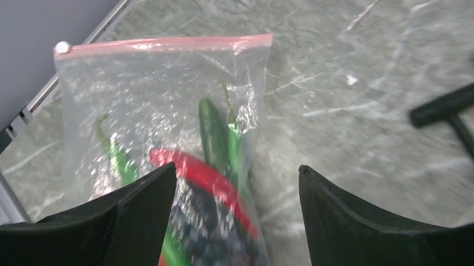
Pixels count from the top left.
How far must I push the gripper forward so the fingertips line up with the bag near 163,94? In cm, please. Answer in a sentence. The bag near 163,94 lies ahead of the gripper tips, along the gripper axis, by 19.9 cm.
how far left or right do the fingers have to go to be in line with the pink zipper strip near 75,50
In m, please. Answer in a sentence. Lining my fingers up with the pink zipper strip near 75,50 takes a sideways move of 0.201 m to the left.
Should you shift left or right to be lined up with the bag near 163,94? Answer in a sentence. To reach the bag near 163,94, the hand has to go left.
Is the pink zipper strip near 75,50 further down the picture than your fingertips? No.
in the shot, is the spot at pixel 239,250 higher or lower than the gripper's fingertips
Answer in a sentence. In the shot, the spot at pixel 239,250 appears lower than the gripper's fingertips.
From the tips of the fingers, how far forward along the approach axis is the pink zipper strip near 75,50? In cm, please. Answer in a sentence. In the pointing direction, the distance still to close between the jaws and the pink zipper strip near 75,50 is 20.4 cm.
